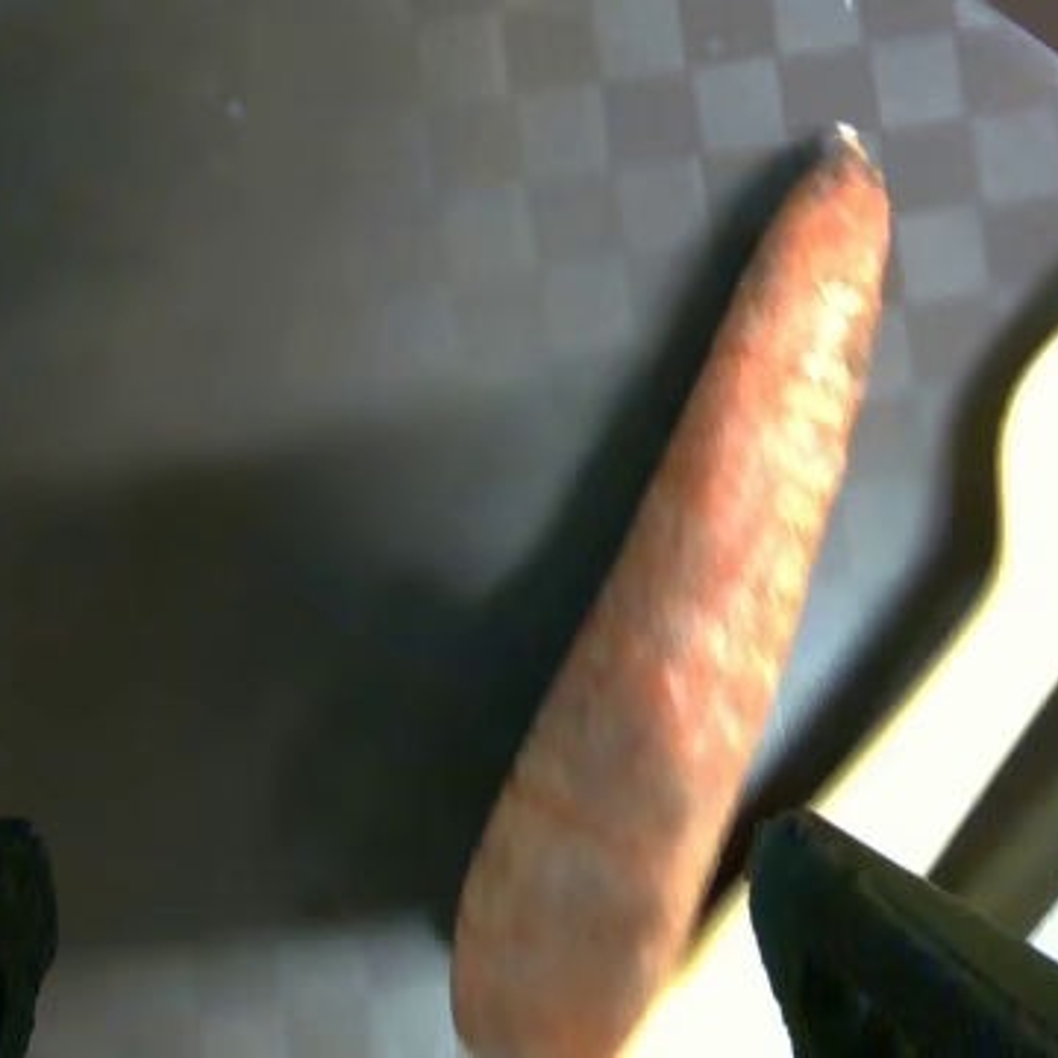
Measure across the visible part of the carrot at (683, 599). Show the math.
Actual size ≈ 2.4 cm
Edge pixels: (610, 573), (790, 637)
Size in the image = √((790 − 610)² + (637 − 573)²) = 191 px
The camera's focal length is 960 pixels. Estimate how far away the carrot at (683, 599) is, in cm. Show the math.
Distance = focal length × actual size / size in the image = 960 × 2.4 / 191 = 12.1 cm
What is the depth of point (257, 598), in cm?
14.0
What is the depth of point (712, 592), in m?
0.12
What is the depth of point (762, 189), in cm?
13.7
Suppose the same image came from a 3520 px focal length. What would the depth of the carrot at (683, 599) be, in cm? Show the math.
Distance = focal length × actual size / size in the image = 3520 × 2.4 / 191 = 44.2 cm
